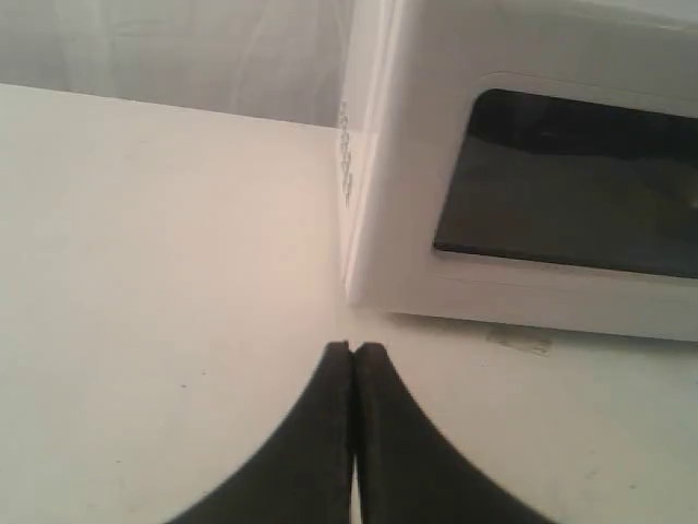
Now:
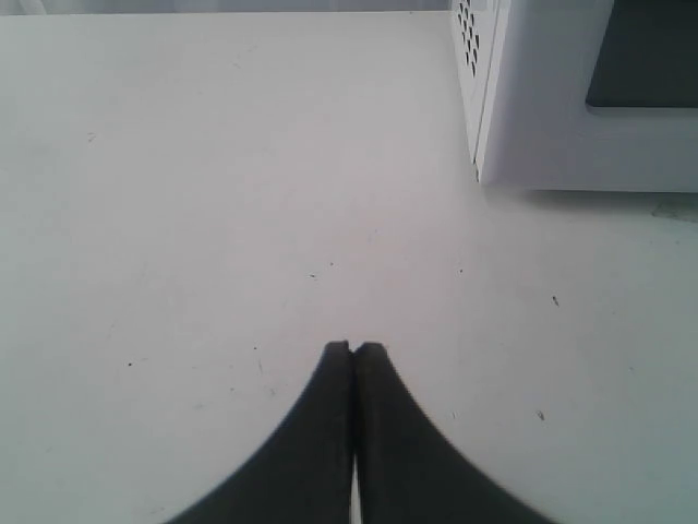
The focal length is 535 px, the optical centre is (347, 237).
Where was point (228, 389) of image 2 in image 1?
[79, 512]
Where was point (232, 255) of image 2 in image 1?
[100, 364]
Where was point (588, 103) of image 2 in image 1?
[435, 245]
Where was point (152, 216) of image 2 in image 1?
[17, 317]
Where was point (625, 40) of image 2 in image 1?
[461, 204]
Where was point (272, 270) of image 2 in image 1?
[139, 381]
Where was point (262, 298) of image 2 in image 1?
[125, 412]
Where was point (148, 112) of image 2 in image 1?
[28, 201]
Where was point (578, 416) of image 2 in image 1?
out of view
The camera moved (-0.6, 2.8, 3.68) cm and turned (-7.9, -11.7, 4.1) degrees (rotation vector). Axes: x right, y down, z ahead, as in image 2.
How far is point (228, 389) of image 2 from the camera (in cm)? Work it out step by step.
Same point in image 1: (79, 512)
Lens distortion: small
With the camera's turn undone = (79, 512) rotated by (7.9, 11.7, -4.1) degrees = (230, 421)
Shift in y = 421 - 389 = 32 px
Pixels from centre = 421 - 237 = 184 px
Depth = (focal length × move down - pixels from centre × move ahead) / shift = (535 × 2.8 - 184 × 3.68) / 32 = (1498 - 677.12) / 32 = 820.88 / 32 = 25.7 cm
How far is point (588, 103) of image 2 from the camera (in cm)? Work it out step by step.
Same point in image 1: (435, 245)
Lens distortion: small
With the camera's turn undone = (435, 245) rotated by (7.9, 11.7, -4.1) degrees = (552, 158)
Shift in y = 158 - 103 = 55 px
Pixels from centre = 158 - 237 = -79 px
Depth = (focal length × move down - pixels from centre × move ahead) / shift = (535 × 2.8 - (-79) × 3.68) / 55 = (1498 - (-290.72)) / 55 = 1788.72 / 55 = 32.5 cm
